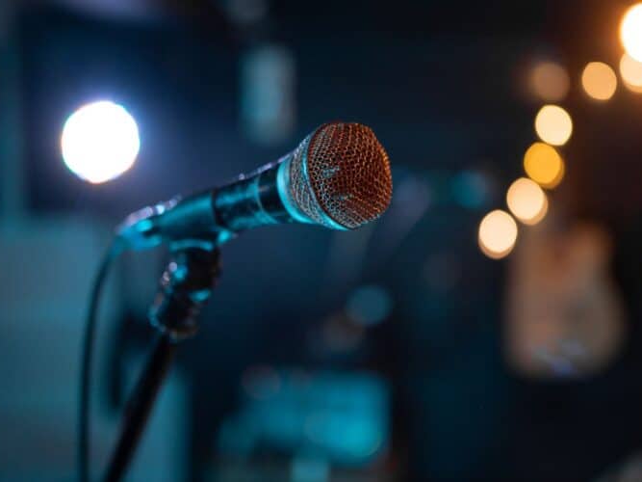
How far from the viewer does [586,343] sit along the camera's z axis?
3709mm

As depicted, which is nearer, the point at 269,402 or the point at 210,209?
the point at 210,209

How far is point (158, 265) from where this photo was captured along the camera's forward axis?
3.38m

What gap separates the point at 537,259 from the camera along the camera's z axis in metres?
3.92

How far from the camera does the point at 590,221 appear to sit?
3750mm

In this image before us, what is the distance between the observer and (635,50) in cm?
244

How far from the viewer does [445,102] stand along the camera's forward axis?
4.08 m

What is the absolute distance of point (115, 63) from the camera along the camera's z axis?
3.25 meters

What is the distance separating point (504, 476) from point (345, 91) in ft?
8.12

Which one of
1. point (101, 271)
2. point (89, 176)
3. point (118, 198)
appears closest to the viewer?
point (101, 271)

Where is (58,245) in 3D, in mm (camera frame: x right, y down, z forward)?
(-1029, 17, 2678)

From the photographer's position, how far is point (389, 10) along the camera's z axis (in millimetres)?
3499

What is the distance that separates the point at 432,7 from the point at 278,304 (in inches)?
77.3

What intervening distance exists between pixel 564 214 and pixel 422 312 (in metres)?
1.09

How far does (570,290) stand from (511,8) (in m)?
1.47

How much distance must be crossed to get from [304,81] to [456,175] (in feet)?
3.46

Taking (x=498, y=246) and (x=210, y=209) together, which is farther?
(x=498, y=246)

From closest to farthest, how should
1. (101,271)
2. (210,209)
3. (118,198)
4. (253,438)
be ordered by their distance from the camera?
(210,209)
(101,271)
(118,198)
(253,438)

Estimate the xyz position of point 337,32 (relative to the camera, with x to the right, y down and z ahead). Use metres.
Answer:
(0.09, -1.16, 3.81)

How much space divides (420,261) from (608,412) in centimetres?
139

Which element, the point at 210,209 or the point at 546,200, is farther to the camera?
the point at 546,200

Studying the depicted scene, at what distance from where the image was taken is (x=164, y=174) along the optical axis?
3745 mm

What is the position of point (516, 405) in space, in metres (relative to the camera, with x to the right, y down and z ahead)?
(1.19, 1.00, 4.15)
